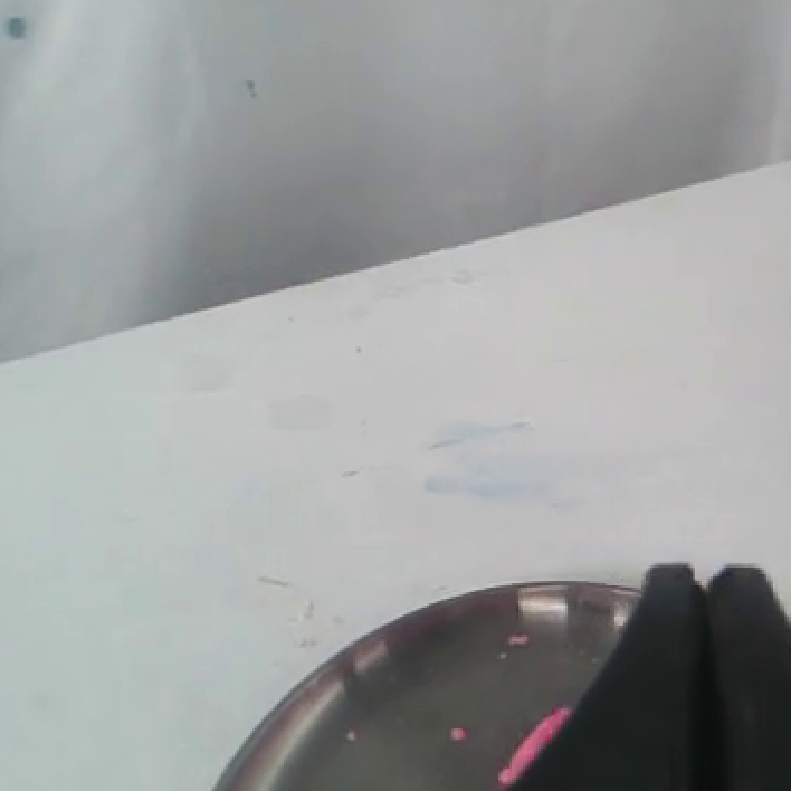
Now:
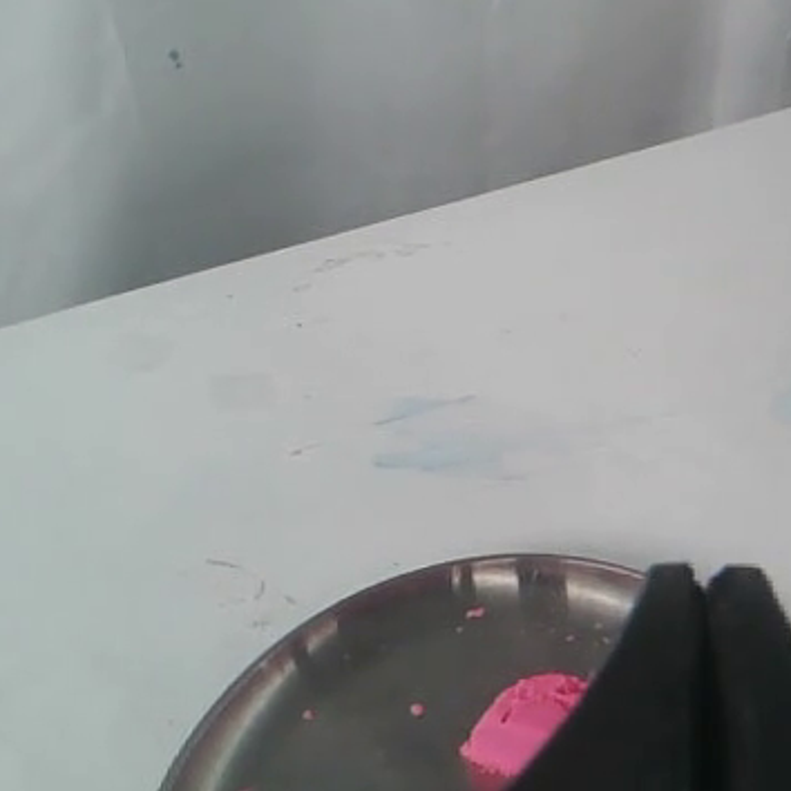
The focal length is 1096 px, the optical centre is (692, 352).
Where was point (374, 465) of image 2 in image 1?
[424, 489]
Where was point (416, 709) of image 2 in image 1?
[458, 733]
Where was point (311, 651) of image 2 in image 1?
[359, 671]
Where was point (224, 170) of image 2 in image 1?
[289, 196]
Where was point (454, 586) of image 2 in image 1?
[503, 611]
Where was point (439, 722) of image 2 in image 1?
[479, 748]
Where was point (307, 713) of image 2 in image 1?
[351, 734]
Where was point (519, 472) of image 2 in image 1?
[566, 501]
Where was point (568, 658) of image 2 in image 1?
hidden
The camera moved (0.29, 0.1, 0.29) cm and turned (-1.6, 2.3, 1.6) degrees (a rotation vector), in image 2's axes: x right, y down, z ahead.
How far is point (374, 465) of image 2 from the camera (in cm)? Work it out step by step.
Match in image 1: (424, 489)
Lens distortion: small
Corrected for the turn = (424, 489) rotated by (1.6, -2.3, -1.6) degrees = (381, 467)
Parallax in x = 381 - 374 = 7 px, too small to triangulate
Estimated depth ~ 55.9 cm
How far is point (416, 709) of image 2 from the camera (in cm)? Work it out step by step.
Match in image 1: (458, 733)
Lens distortion: small
Corrected for the turn = (458, 733) rotated by (1.6, -2.3, -1.6) degrees = (424, 709)
Parallax in x = 424 - 416 = 8 px, too small to triangulate
Estimated depth ~ 45.3 cm
